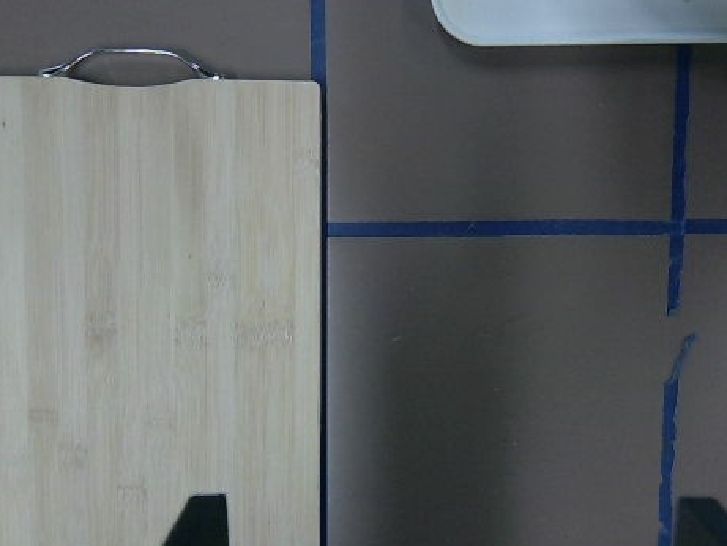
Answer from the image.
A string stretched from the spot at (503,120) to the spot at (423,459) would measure 0.234 meters.
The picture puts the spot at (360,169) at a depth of 0.478 meters.
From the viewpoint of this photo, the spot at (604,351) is 0.490 meters away.
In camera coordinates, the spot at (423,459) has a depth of 0.498 meters.
